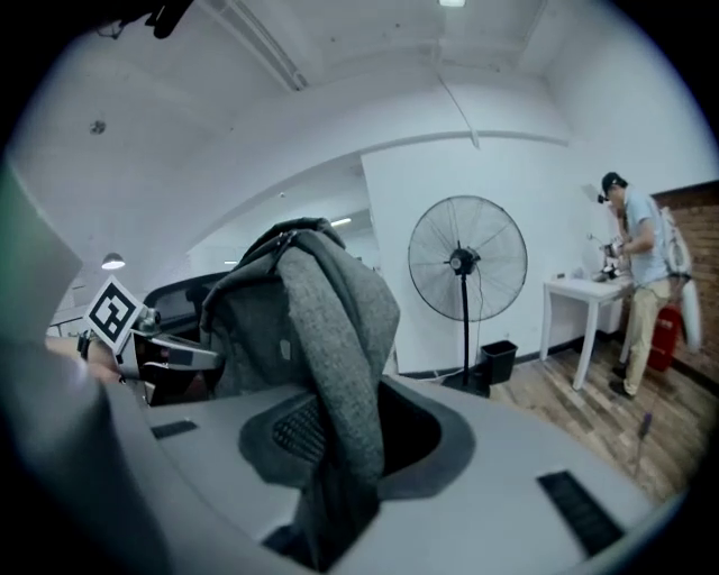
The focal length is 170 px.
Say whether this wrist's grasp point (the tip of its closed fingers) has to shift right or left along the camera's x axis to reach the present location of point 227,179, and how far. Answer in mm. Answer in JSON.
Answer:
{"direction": "left", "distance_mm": 1729}

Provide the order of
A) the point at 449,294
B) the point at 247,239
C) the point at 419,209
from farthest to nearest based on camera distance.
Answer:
1. the point at 247,239
2. the point at 419,209
3. the point at 449,294

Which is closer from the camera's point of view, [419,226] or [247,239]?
[419,226]

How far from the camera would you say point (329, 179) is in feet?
10.211

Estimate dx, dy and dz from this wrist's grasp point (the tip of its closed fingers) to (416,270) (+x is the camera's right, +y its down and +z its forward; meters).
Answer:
(0.406, -0.199, 1.062)

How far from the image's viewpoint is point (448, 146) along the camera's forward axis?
3.587 ft

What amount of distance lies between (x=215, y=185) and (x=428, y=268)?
289.7 centimetres

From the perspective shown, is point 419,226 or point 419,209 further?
point 419,209

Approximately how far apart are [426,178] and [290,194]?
306.9 cm

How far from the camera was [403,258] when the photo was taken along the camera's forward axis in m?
1.360

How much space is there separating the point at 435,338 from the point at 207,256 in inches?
181.51

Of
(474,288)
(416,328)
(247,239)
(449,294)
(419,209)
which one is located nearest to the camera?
(474,288)

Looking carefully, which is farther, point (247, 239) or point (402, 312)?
point (247, 239)

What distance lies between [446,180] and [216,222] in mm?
2793

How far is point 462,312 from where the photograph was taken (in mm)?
1089

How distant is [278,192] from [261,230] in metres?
2.722

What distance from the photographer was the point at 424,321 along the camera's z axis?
55.00 inches

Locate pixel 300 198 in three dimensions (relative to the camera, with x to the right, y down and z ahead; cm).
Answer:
(-131.9, -204.6, 337.2)

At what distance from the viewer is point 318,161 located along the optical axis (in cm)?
134.6

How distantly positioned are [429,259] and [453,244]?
0.191m

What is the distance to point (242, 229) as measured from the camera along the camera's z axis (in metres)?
3.868

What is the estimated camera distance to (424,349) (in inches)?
56.43

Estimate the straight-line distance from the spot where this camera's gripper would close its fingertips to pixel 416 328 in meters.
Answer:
1.436

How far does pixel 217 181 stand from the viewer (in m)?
1.696

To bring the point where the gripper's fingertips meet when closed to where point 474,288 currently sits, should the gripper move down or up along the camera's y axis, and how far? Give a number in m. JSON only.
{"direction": "up", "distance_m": 0.069}

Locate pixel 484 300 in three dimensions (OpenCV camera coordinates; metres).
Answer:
(0.784, 0.062, 0.928)

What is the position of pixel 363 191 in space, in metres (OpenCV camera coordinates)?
(0.065, -1.985, 3.111)
